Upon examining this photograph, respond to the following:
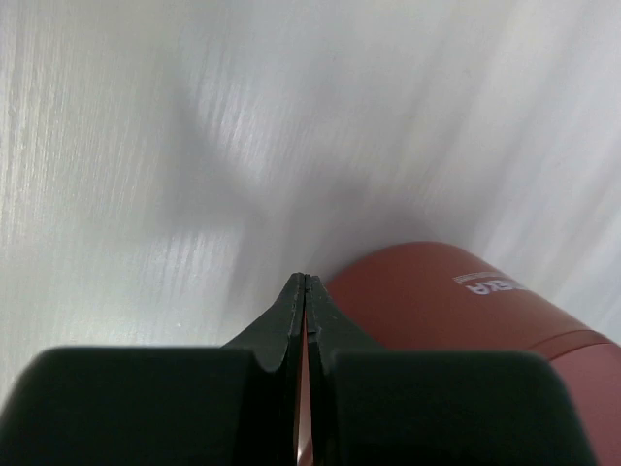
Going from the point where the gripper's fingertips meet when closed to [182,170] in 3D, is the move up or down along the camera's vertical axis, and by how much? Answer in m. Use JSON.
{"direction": "up", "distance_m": 0.044}

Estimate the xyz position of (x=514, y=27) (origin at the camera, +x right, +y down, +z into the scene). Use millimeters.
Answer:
(95, -98, 176)

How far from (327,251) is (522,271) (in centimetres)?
17.2

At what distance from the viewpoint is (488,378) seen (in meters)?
0.032

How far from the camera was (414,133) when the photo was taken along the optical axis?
0.180 meters

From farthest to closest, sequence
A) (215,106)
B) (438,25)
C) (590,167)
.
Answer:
(590,167) > (438,25) > (215,106)

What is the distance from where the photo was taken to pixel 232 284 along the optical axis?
0.176 metres

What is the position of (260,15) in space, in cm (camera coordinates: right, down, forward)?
(-1.8, -7.6, 12.9)

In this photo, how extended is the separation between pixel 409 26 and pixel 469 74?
0.042 metres

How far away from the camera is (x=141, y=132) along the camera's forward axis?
131 millimetres

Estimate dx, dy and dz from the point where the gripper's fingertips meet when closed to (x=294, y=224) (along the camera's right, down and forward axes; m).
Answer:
(-0.006, -0.025, 0.026)

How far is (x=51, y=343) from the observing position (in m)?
0.152

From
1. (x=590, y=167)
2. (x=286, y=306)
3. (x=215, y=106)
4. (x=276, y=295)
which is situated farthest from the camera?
(x=590, y=167)

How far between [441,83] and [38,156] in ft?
0.535

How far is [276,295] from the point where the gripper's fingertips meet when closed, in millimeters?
45

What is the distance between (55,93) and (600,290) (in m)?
0.431

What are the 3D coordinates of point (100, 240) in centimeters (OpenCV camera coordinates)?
(-8.0, 0.1, 14.2)

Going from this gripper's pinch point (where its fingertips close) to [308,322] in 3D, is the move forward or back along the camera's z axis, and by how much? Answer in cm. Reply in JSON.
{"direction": "back", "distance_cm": 5.2}

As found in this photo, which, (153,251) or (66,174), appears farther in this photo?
(153,251)

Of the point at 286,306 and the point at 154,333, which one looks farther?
the point at 154,333

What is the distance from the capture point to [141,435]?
0.029 metres

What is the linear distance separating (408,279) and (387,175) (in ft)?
0.167

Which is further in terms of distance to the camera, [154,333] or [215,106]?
[154,333]

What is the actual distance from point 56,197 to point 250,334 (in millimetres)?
92

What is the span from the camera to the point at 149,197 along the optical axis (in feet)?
0.467

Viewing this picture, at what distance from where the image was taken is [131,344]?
16.8cm

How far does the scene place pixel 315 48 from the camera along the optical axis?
142 millimetres
